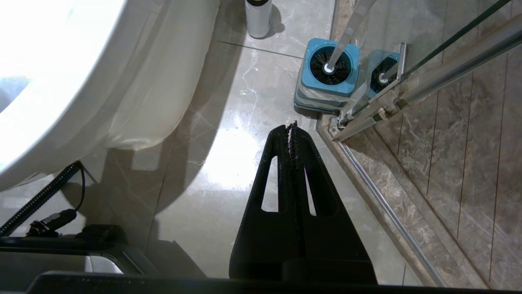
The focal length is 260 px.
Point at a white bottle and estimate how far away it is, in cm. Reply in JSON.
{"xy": [259, 14], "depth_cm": 58.5}
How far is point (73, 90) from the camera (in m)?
0.24
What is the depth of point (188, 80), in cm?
61.5
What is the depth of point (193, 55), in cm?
61.3
